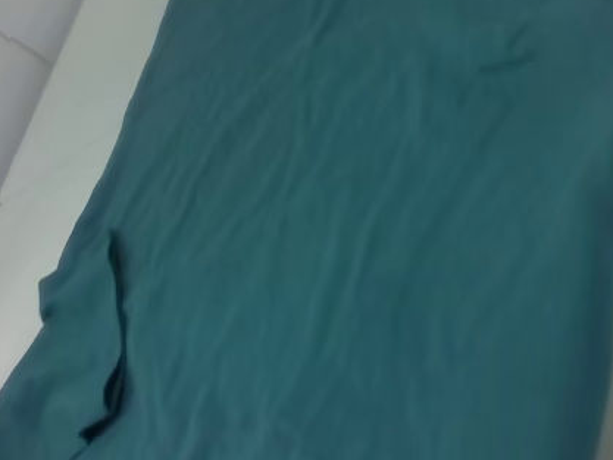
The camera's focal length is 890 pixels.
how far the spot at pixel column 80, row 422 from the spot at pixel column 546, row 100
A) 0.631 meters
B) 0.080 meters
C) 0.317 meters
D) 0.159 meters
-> C) 0.317 meters
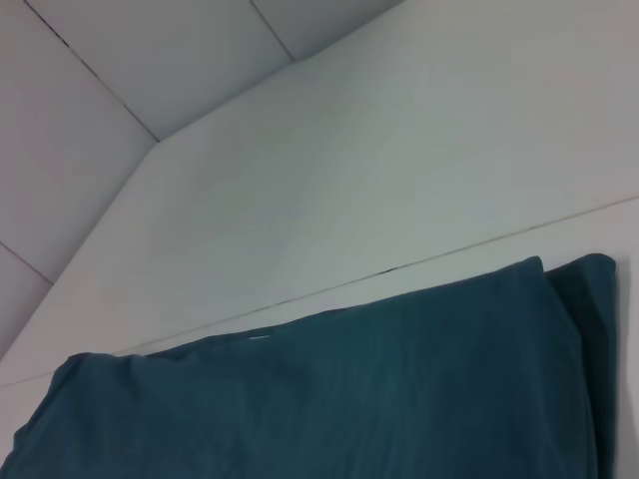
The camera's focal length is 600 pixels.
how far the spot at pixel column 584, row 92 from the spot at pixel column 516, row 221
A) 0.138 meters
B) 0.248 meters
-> A) 0.138 meters
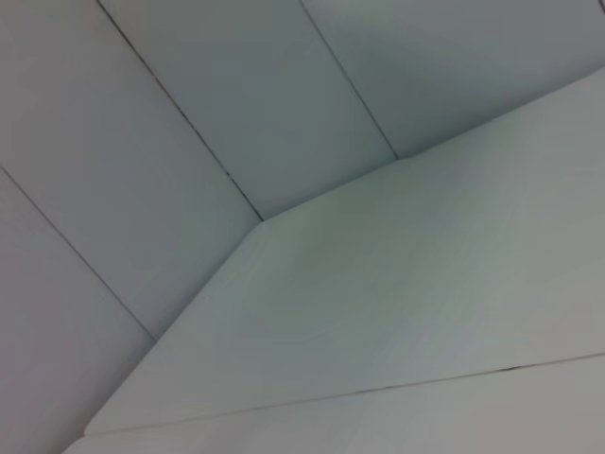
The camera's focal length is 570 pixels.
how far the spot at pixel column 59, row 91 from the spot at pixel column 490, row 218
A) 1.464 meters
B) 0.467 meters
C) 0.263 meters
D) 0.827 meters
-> D) 0.827 meters
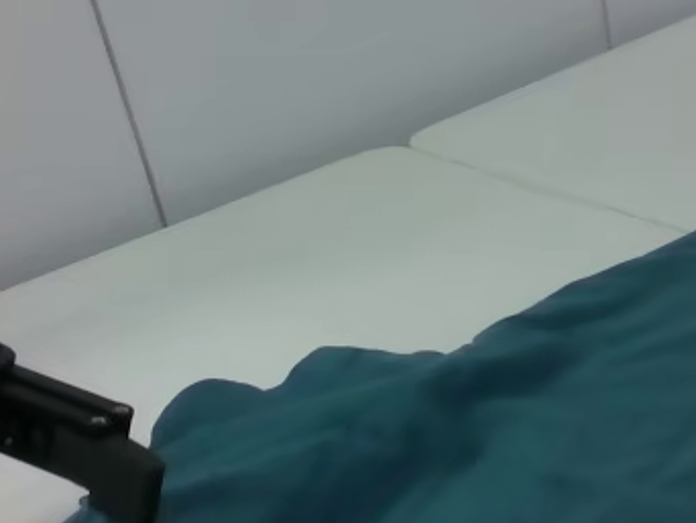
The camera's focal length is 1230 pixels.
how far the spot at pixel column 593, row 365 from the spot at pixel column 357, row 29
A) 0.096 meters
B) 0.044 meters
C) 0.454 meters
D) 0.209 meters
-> C) 0.454 meters
